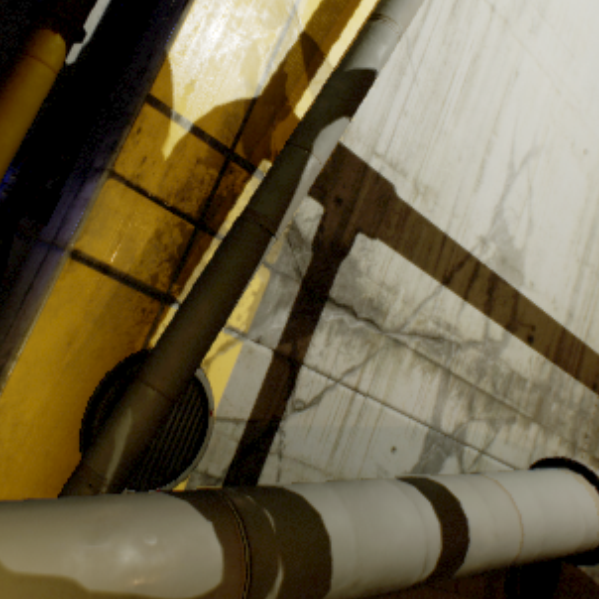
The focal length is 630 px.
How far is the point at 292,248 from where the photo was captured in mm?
4191

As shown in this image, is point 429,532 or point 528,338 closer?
point 429,532

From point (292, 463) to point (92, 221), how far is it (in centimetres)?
220

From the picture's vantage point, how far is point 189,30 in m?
3.35

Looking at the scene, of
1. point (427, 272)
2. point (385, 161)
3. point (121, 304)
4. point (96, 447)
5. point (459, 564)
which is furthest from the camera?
point (427, 272)

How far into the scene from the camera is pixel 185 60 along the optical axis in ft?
11.1

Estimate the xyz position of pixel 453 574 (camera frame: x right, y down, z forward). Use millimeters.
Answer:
(716, 1316, 3691)

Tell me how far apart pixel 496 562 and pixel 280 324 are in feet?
5.52

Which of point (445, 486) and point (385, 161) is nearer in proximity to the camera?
point (445, 486)

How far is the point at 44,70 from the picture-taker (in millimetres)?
2874

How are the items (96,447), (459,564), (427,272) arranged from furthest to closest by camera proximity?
(427,272) → (459,564) → (96,447)

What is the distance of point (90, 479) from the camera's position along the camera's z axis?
9.97 ft

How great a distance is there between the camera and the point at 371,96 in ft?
14.6

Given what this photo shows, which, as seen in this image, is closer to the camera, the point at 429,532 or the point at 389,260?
the point at 429,532

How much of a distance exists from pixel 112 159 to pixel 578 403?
5633 millimetres

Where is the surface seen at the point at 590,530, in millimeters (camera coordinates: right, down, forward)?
(1713, 1336, 4618)

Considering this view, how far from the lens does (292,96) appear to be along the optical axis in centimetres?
396

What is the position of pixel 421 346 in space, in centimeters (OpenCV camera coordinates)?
(89, 30, 528)

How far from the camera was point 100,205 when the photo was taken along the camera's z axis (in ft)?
10.5

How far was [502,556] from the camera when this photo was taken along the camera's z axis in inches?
155

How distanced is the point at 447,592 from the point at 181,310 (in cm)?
393

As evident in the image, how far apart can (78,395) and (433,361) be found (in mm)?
3002

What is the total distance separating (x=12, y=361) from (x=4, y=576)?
1.27 m
